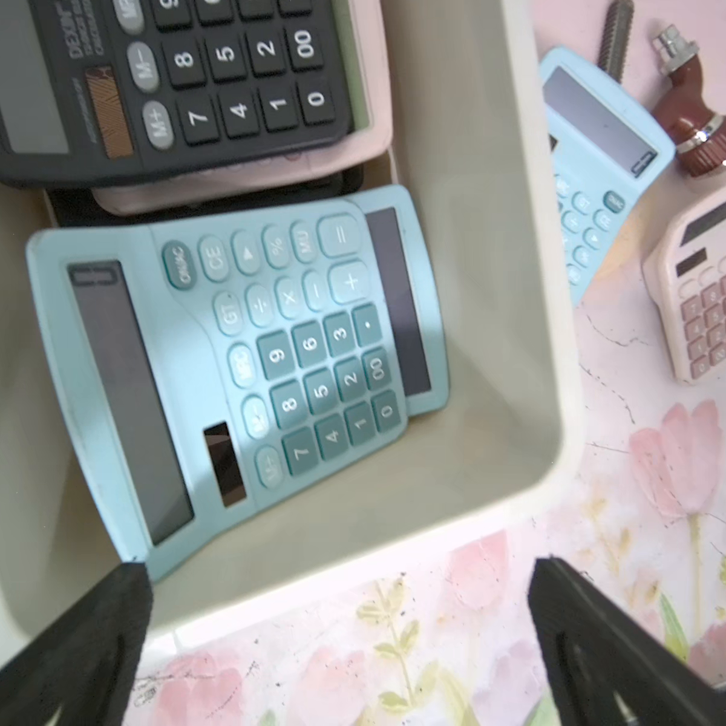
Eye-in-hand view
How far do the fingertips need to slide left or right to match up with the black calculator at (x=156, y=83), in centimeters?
Maybe 7.3 cm to the left.
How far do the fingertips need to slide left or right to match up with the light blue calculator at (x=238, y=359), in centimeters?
Maybe 4.3 cm to the left.
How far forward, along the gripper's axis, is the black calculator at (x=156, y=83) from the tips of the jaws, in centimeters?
Roughly 12.7 cm.
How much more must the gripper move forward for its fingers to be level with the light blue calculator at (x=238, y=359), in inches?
3.5 in.
